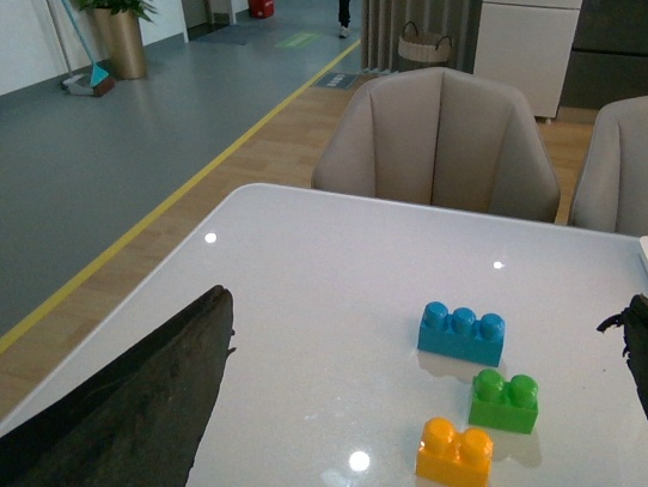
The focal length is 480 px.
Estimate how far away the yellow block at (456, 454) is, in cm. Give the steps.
True size ≈ 6.1 cm
Edges: (419, 445), (490, 463)
Size in pixels = √((490 − 419)² + (463 − 445)²) = 73 px
Distance from the camera = focal length × true size ÷ size in pixels = 480 × 6.1 ÷ 73 = 40.1 cm
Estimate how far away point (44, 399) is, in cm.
49.4
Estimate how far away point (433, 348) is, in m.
0.556
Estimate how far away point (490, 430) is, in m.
0.478
